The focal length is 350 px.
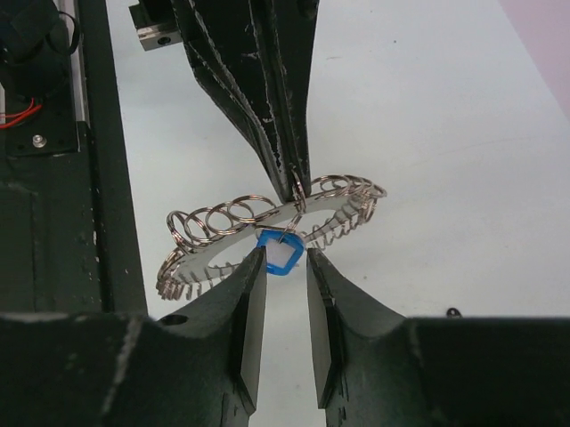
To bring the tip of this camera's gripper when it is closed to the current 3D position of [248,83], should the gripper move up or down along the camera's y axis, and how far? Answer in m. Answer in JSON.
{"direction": "up", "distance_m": 0.064}

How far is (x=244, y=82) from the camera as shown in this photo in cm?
12.3

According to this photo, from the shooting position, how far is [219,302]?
0.088 meters

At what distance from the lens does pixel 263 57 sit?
12.1 cm

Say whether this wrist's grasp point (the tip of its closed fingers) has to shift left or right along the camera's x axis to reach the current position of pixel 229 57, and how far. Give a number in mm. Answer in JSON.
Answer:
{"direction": "left", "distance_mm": 19}

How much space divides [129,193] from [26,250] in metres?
0.116

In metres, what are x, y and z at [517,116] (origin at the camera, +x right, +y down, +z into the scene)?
(0.375, -0.163, 0.566)

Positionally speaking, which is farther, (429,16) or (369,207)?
(429,16)

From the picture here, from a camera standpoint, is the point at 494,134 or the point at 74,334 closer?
the point at 74,334

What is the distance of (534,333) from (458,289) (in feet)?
1.490

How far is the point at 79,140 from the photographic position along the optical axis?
0.406 metres

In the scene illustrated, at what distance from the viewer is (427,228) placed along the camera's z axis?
460 millimetres

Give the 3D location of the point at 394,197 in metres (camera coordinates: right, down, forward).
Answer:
(0.142, -0.025, 0.467)

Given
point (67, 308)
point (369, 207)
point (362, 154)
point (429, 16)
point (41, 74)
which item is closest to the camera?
point (369, 207)

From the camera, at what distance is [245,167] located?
43.9cm

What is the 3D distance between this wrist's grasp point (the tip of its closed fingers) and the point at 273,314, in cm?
25.3

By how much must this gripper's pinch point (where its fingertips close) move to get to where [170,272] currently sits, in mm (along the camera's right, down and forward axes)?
(-59, 12, 27)

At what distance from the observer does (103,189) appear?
1.329ft

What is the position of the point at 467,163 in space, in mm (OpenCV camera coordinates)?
(263, -78, 511)

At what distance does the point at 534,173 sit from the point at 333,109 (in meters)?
0.328

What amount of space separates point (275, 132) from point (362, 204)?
0.074 m

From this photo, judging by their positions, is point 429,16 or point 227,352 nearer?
point 227,352

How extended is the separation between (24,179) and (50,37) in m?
0.166

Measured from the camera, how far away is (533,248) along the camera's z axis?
48.2 centimetres

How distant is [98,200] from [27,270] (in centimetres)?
9.9

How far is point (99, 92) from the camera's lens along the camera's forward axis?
444mm

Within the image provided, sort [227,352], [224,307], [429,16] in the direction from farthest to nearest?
[429,16] > [224,307] > [227,352]
